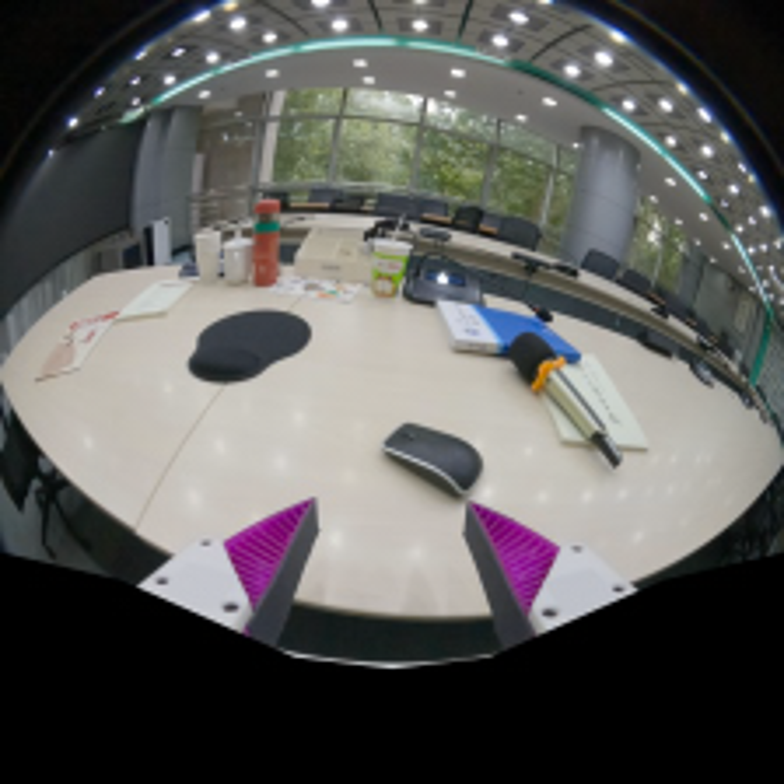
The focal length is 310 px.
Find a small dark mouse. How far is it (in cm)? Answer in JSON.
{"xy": [439, 460], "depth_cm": 29.5}
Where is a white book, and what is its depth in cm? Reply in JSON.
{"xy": [159, 299], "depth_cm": 57.1}
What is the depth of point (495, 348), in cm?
53.6
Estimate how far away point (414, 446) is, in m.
0.31
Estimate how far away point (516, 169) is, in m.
3.92
